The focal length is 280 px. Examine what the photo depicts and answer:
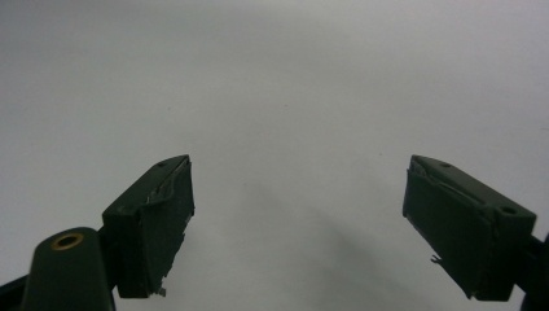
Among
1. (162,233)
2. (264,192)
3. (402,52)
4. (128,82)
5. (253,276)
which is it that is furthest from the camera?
(402,52)

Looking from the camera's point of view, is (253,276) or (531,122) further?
(531,122)

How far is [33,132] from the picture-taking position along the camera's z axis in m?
0.14

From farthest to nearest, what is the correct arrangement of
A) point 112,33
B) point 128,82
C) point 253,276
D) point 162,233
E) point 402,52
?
point 402,52, point 112,33, point 128,82, point 253,276, point 162,233

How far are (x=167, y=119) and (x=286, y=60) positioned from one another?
8.5 centimetres

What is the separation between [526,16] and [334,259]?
0.30 meters

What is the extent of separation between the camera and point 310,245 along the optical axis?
12.1cm

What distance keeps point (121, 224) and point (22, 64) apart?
0.16 m

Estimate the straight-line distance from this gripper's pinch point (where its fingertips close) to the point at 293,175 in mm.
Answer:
27

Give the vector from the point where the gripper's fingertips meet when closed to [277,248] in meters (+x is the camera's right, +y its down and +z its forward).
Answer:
(-0.007, 0.033, 0.007)

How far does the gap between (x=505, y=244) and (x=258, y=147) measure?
0.11 metres

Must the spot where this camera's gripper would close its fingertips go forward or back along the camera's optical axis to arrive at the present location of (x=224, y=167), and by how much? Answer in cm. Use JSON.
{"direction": "forward", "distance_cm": 2.5}

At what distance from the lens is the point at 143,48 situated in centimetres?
17.7

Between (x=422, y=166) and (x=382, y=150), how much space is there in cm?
7.1

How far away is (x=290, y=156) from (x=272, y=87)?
49 millimetres

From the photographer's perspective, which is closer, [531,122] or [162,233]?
[162,233]

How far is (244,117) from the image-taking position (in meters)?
0.15

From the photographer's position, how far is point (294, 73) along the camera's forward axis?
0.18 m

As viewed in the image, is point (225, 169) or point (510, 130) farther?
point (510, 130)

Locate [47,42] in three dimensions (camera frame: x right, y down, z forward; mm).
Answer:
(-140, -70, 172)

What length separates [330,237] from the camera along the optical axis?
0.12m

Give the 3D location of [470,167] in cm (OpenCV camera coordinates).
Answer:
(10.8, 0.7, 15.4)

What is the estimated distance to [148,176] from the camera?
3.10 inches

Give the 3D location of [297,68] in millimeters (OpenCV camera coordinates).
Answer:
(15, -56, 181)

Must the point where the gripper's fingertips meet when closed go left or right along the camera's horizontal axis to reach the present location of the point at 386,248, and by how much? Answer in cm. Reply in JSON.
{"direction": "right", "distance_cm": 4.1}

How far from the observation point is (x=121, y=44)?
0.18 m

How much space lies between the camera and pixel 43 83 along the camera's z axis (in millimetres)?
155
